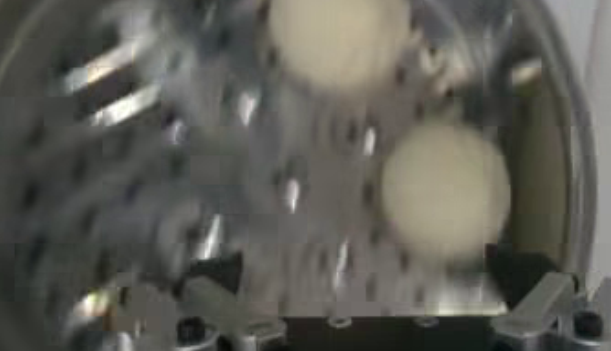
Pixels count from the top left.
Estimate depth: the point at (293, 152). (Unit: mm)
327 mm
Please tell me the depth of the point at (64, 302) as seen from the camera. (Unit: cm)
29 cm
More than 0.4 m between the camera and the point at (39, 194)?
No
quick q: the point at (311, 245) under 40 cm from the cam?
Yes
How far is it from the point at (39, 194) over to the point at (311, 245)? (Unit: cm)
14 cm
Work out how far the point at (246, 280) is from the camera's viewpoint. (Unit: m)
0.32 m
